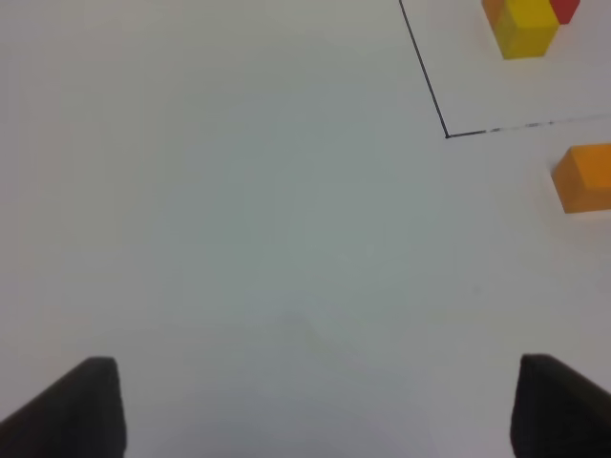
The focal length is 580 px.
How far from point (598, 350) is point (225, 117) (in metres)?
0.348

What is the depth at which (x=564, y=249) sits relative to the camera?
452 millimetres

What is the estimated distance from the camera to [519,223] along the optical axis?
0.463m

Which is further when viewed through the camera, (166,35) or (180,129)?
(166,35)

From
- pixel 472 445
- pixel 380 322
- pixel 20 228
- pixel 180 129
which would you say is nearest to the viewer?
pixel 472 445

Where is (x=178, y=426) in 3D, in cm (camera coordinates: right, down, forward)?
(-8.5, 13.5, 39.4)

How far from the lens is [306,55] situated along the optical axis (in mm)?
549

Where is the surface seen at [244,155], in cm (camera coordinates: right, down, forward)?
(-5.1, -6.1, 49.7)

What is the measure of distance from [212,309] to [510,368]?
8.54 inches

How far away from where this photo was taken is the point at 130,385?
40.8 centimetres

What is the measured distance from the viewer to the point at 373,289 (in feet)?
1.439

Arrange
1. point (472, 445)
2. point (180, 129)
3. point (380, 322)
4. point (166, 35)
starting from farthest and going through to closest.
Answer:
point (166, 35), point (180, 129), point (380, 322), point (472, 445)

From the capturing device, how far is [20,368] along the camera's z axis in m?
0.415

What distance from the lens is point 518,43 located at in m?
0.527

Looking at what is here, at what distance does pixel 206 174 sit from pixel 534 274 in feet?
0.894

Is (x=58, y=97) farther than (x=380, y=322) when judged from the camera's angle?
Yes

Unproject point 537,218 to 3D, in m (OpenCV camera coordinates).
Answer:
(0.185, -0.006, 0.464)

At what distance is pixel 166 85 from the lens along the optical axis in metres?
0.535

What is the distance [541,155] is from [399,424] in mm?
256

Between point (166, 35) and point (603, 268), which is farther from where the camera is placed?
point (166, 35)

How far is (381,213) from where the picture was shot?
1.540 ft

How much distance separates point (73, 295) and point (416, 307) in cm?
25.7

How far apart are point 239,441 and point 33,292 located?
0.193m
